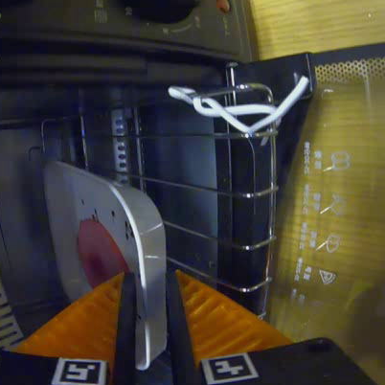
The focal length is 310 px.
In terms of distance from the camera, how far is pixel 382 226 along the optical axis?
135 millimetres

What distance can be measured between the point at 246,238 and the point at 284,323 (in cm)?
8.8

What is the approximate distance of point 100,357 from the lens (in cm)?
7.2

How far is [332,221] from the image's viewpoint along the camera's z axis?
0.503ft

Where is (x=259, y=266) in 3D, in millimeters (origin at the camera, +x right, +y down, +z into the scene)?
(35, 45, 153)

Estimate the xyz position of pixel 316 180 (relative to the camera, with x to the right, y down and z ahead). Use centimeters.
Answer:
(6.6, -0.5, 15.5)

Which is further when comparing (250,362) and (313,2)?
(313,2)

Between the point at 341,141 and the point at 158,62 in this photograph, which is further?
the point at 341,141

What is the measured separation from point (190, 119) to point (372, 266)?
13.4 centimetres

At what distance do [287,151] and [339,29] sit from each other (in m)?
0.08

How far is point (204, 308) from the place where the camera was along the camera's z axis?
0.352 ft

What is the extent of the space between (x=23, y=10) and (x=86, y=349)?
0.372ft

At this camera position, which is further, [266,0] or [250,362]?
[266,0]

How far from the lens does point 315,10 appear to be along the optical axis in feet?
0.43

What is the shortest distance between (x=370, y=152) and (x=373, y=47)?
59 millimetres

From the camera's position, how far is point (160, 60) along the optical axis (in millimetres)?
106

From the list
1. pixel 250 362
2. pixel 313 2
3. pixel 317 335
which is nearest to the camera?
pixel 250 362

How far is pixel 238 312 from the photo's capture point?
104mm

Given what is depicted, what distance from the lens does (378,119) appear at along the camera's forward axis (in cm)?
12.7

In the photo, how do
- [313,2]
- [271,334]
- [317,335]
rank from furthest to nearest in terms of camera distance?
1. [317,335]
2. [313,2]
3. [271,334]

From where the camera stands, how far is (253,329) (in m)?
0.09

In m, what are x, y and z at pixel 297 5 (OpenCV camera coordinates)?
(0.065, -0.116, 0.136)

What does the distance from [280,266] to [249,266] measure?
35mm
